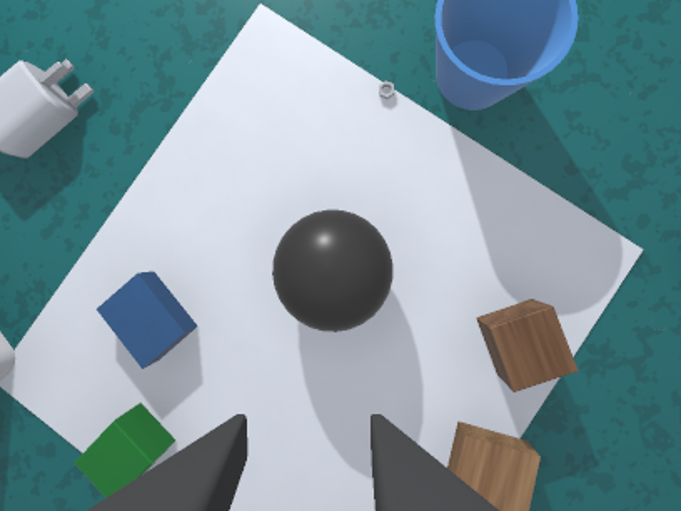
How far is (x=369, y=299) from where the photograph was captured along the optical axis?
246mm

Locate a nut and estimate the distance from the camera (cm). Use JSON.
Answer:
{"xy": [383, 86], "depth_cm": 29.4}

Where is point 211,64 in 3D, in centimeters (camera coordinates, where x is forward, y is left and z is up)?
(30.7, 8.7, 13.0)

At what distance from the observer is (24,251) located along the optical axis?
31.9 centimetres

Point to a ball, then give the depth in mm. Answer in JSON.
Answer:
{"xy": [332, 271], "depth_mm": 235}

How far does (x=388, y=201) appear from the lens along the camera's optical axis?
30.0cm

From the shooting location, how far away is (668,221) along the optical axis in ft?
0.949

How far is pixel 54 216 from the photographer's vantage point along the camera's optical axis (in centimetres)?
31.7

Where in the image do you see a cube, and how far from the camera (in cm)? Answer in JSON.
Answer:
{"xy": [526, 344], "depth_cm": 26.1}

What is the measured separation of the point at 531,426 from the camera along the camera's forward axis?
0.979 ft

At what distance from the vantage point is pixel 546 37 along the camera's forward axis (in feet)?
0.786

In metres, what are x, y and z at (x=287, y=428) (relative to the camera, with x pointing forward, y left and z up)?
(0.308, 0.032, -0.105)

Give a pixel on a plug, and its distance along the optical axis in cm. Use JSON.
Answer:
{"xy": [25, 107], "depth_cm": 28.3}

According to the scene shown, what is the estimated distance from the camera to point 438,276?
299 mm

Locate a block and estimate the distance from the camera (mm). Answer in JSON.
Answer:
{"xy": [146, 318], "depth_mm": 290}

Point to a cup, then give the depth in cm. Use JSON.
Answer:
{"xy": [501, 27], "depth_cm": 27.0}
